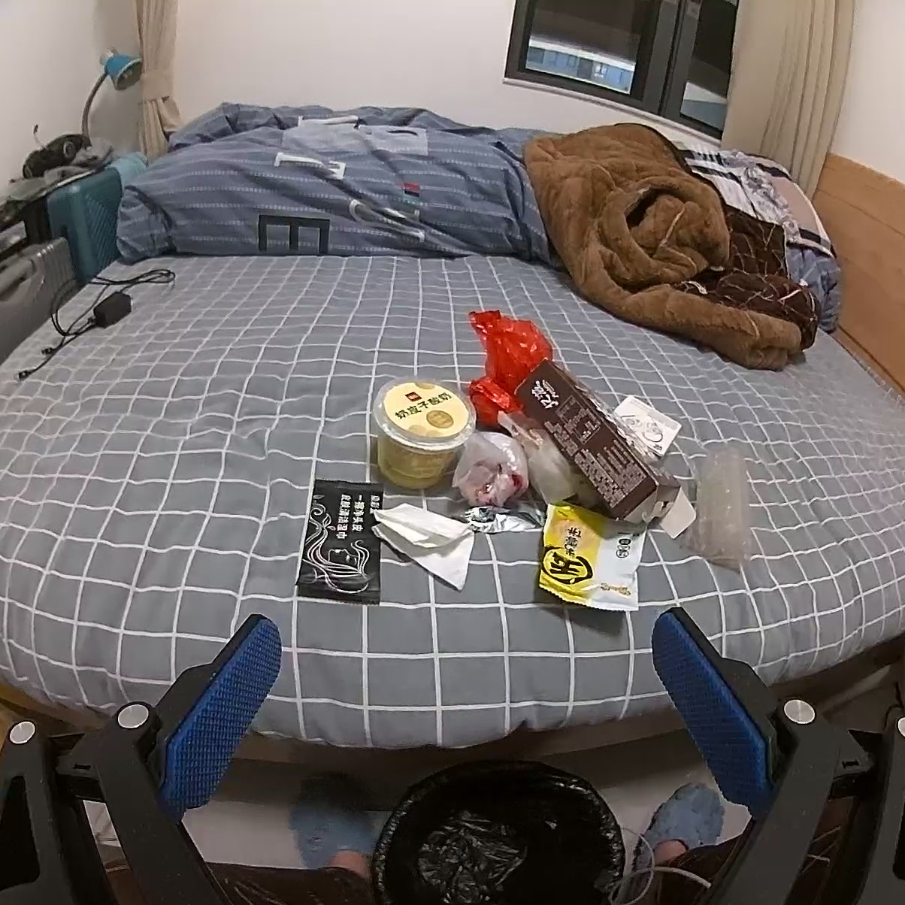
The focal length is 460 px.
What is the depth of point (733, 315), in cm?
67.1
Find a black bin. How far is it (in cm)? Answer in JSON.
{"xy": [499, 858], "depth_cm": 56.0}
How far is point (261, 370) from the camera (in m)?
0.497
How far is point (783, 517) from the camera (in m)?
0.446
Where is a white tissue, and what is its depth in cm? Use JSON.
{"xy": [428, 538], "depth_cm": 34.1}
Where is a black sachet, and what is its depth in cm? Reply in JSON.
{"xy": [339, 553], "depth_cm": 33.5}
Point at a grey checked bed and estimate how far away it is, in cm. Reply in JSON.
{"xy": [131, 452], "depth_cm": 37.6}
